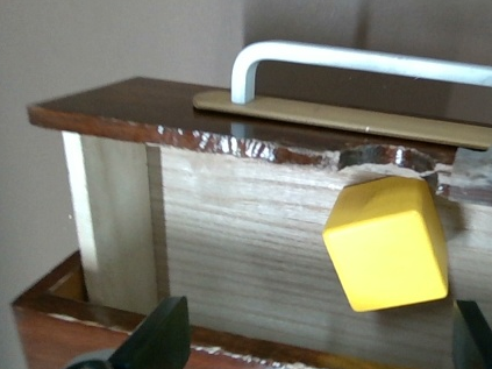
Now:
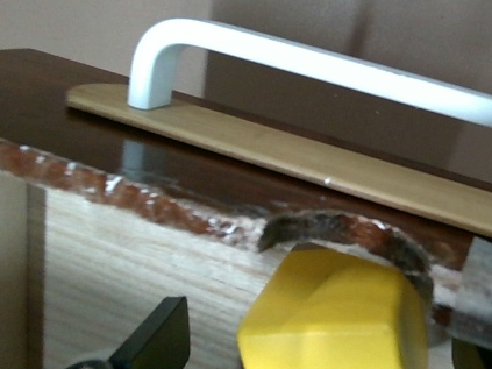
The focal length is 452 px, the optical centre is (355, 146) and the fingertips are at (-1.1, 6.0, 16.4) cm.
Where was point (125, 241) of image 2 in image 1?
[223, 202]
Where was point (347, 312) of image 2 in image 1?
[390, 209]
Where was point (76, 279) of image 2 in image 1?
[189, 236]
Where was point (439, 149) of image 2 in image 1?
[435, 106]
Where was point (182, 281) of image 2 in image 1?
[267, 224]
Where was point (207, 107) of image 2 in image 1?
[280, 98]
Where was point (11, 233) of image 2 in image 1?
[143, 207]
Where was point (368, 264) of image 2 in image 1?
[398, 181]
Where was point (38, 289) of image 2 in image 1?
[163, 248]
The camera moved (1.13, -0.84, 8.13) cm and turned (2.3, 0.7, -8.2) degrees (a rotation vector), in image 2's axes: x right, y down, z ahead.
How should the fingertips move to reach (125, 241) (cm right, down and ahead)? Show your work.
In image 1: (223, 202)
Lens distortion: small
Corrected for the turn = (223, 202) rotated by (-2.3, -0.7, 8.2) degrees = (208, 201)
Shift in x = 208 - 125 = 83 px
Pixels from centre = 208 - 355 = -147 px
Depth = (focal length · move right - pixels from centre · move ahead) / shift = (452 · 1.13 - (-147) · 8.13) / 83 = (510.76 - (-1195.11)) / 83 = 1705.87 / 83 = 20.6 cm
Right of the camera = (x - centre x) · depth / focal length = (125 - 355) · 20.6 / 452 = -10.5 cm
Down from the camera = (y - centre y) · depth / focal length = (241 - 146) · 20.6 / 452 = 4.3 cm
From the fingertips = (right, down, depth) - fingertips = (-10.5, 4.3, 20.6) - (-1.1, 6.0, 16.4) = (-9.4, -1.7, 4.2) cm
Between the fingers? no
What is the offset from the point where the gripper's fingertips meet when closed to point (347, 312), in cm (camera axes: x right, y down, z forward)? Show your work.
In image 1: (390, 209)
Lens distortion: small
Corrected for the turn = (390, 209) rotated by (-2.3, -0.7, 8.2) degrees = (374, 231)
Shift in y = 231 - 312 = -81 px
Pixels from centre = 231 - 146 = 85 px
Depth = (focal length · move down - pixels from centre · move ahead) / shift = (452 · (-0.84) - 85 · 8.13) / (-81) = (-379.68 - 691.05) / (-81) = -1070.73 / (-81) = 13.2 cm
Right of the camera = (x - centre x) · depth / focal length = (347 - 355) · 13.2 / 452 = -0.2 cm
Down from the camera = (y - centre y) · depth / focal length = (312 - 146) · 13.2 / 452 = 4.8 cm
From the fingertips = (right, down, depth) - fingertips = (-0.2, 4.8, 13.2) - (-1.1, 6.0, 16.4) = (0.9, -1.2, -3.2) cm
Between the fingers? maybe
